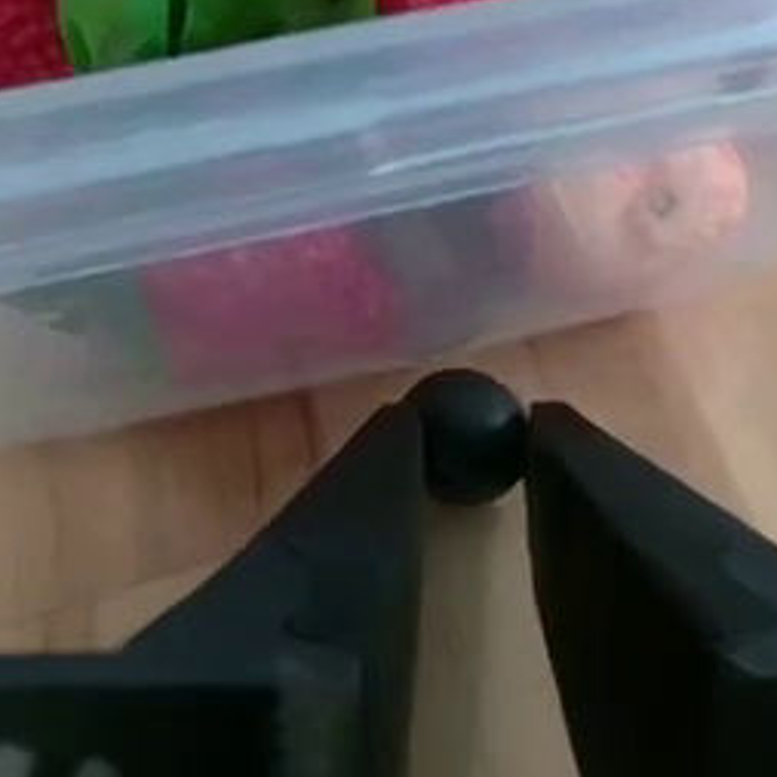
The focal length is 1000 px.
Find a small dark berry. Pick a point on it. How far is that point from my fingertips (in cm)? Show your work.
Where the fingertips would meet: pixel (484, 447), depth ~ 10.9 cm
Small dark berry: pixel (468, 434), depth ~ 10.7 cm
Ahead = object depth - fingertip depth = 10.7 - 10.9 = -0.2 cm
Right of the fingertips ~ -0.2 cm
Down from the fingertips ~ -0.2 cm
Total distance = sqrt(ahead**2 + right**2 + down**2) = sqrt((-0.2)**2 + (-0.2)**2 + (-0.2)**2) = 0.3 cm
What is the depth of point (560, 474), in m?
0.087
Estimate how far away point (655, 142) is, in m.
0.076
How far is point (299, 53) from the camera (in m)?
0.066
